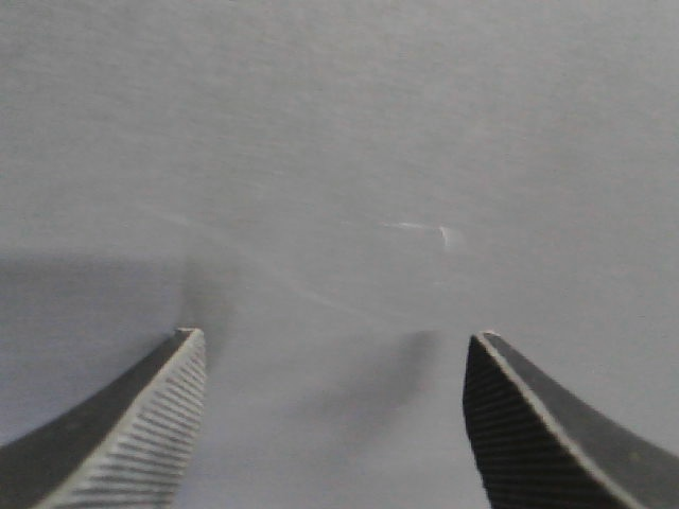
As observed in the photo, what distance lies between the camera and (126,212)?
11.2 cm

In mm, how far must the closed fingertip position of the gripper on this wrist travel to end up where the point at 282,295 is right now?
22

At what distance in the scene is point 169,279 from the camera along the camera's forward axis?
4.68 inches

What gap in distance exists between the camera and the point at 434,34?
0.378 feet

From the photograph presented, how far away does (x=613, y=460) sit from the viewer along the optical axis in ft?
0.233

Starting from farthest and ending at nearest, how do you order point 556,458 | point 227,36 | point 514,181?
point 514,181 > point 227,36 > point 556,458

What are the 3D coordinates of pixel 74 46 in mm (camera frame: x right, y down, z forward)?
(-49, -35, 98)

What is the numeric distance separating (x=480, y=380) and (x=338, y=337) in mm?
40

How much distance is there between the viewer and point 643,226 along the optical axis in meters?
0.148

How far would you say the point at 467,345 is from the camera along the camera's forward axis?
0.483 ft

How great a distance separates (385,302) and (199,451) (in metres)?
0.062

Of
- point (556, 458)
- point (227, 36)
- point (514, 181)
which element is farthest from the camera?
point (514, 181)

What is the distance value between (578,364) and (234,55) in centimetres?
13.1

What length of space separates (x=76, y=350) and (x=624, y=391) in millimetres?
158

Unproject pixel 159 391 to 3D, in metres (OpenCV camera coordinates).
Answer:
(-0.030, 0.026, 0.090)

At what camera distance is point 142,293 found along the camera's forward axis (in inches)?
4.65

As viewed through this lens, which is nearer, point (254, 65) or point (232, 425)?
point (254, 65)

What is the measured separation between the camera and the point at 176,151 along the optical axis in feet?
0.359

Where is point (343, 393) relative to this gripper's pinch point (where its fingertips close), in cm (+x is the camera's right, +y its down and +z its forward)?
(0.1, 1.4, 2.6)

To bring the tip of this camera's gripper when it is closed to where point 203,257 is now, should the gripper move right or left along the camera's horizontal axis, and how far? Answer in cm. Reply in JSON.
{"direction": "left", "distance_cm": 3.1}

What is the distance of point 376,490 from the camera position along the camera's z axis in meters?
0.165

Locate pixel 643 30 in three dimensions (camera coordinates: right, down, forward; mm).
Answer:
(73, -49, 127)

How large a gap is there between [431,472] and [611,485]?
0.362ft

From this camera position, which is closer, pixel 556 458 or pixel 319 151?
pixel 556 458

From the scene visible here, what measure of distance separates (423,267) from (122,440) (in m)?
0.082

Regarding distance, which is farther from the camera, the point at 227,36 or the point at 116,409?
the point at 227,36

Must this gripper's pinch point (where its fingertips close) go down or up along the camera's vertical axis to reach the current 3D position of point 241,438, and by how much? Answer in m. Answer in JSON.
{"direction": "down", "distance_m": 0.024}
